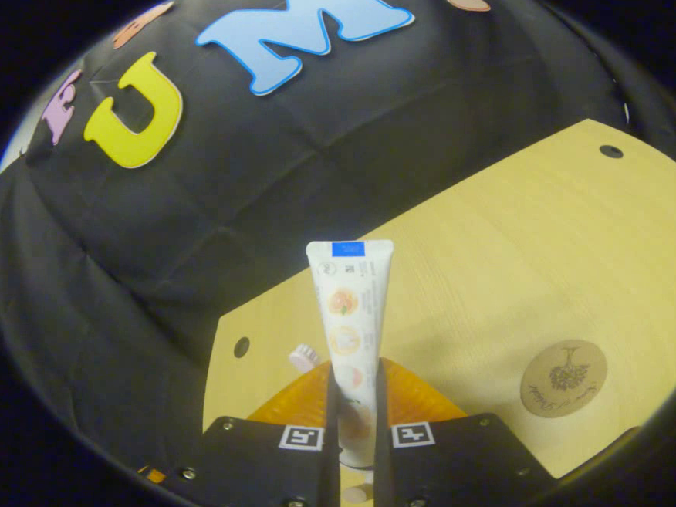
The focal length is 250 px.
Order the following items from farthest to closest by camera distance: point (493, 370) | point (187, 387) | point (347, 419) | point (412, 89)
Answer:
point (187, 387), point (412, 89), point (493, 370), point (347, 419)

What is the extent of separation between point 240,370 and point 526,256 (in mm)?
565

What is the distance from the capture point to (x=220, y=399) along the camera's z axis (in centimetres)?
40.7

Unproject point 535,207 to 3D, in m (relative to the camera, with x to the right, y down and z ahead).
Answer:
(0.312, -0.086, 0.296)

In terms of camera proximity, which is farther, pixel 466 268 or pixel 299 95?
pixel 299 95

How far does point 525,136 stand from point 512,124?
5.7 cm

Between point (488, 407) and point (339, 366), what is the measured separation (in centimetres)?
19.4

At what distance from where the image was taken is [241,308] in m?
0.613

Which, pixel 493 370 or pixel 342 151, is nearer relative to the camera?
pixel 493 370

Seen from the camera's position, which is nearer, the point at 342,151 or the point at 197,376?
the point at 342,151

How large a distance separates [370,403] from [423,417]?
0.053 metres

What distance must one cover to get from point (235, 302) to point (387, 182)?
55.5 cm

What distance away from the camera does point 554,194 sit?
0.915 ft

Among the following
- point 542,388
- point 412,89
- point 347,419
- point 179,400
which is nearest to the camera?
point 347,419

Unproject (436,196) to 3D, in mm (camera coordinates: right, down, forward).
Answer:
(204, -137, 476)

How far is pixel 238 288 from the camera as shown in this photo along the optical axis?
0.657 m

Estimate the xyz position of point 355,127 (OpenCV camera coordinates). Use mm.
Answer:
(29, -274, 419)

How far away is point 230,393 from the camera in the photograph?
0.405m

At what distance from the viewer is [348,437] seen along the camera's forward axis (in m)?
0.117

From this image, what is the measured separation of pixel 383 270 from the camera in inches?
4.03

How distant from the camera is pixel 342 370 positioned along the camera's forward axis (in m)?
0.114

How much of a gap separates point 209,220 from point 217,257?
116mm

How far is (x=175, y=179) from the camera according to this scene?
18.21 inches
